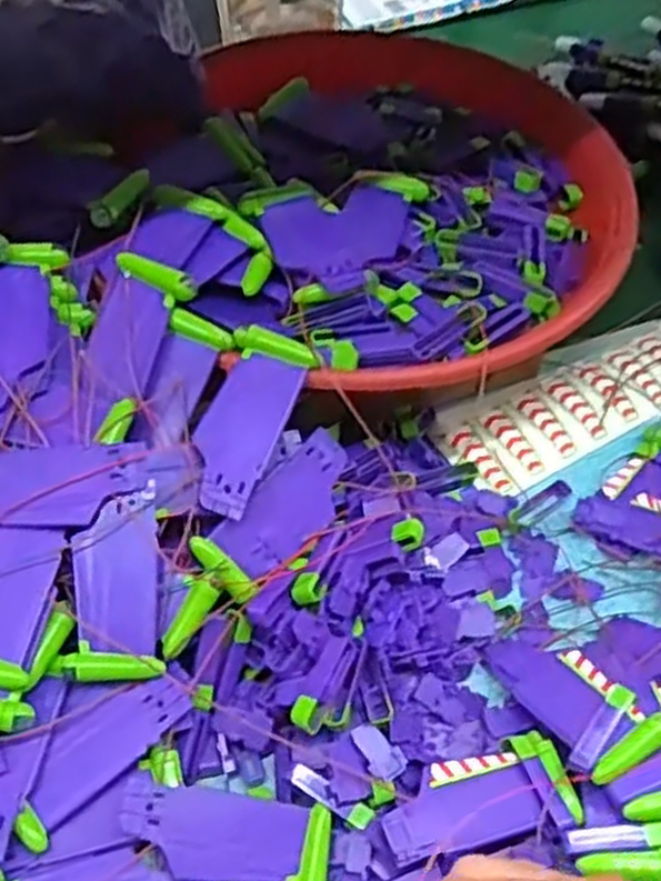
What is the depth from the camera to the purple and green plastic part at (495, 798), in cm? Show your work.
Edges: (380, 824), (570, 781)
Real size across the view ~ 8.5 cm
Apparent size = sqrt((570 - 380)**2 + (824 - 781)**2) = 195 px
Focal length ~ 880 px
Distance from the camera = focal length * real size / apparent size = 880 * 8.5 / 195 = 38.4 cm
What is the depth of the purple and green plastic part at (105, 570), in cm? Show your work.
Edges: (115, 498), (120, 681)
Real size across the view ~ 8.1 cm
Apparent size = sqrt((120 - 115)**2 + (681 - 498)**2) = 183 px
Distance from the camera = focal length * real size / apparent size = 880 * 8.1 / 183 = 39.0 cm
